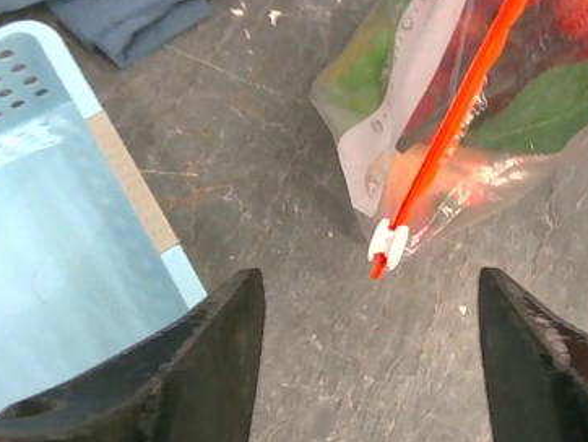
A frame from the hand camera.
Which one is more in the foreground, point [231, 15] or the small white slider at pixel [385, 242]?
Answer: The small white slider at pixel [385, 242] is nearer.
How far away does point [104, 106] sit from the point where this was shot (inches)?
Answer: The camera is 16.5 inches from point [104, 106].
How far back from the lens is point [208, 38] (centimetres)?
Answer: Close to 42.7 centimetres.
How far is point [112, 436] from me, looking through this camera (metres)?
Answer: It's roughly 0.068 metres from the lens.
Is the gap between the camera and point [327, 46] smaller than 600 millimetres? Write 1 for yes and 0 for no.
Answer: 1
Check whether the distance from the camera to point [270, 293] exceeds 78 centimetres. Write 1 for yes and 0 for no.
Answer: 0
